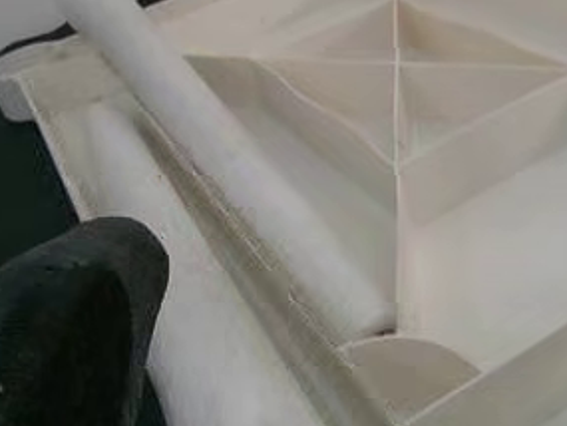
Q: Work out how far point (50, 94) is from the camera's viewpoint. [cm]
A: 47.0
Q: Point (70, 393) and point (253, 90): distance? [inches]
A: 14.3
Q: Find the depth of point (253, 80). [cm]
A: 42.9
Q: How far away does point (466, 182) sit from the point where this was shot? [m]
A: 0.298
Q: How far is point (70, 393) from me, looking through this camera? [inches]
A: 3.0
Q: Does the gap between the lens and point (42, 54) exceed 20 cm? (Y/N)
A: Y
